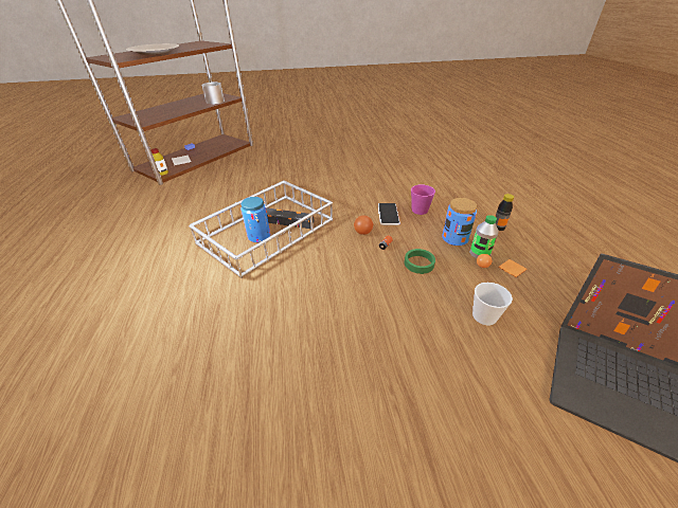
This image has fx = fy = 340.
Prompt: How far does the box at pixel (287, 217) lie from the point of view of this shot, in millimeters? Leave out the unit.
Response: 1202

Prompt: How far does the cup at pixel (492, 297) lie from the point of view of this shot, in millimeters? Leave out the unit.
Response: 878

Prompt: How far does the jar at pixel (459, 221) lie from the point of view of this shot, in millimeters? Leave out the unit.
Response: 1052

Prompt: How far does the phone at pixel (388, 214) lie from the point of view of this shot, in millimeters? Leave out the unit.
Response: 1257

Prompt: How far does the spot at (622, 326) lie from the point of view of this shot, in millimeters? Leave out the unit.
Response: 766

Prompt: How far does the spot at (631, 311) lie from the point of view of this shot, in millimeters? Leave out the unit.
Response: 744

